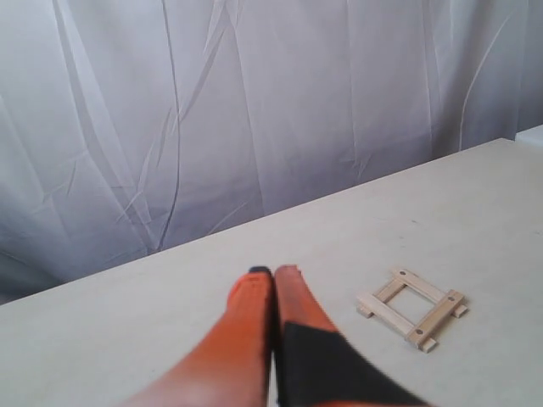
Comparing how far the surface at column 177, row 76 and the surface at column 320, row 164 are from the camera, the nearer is the surface at column 177, row 76.
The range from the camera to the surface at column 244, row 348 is 7.5 cm.
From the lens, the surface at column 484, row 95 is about 108.0 cm away.
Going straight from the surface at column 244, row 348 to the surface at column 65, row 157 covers 77.4 cm.
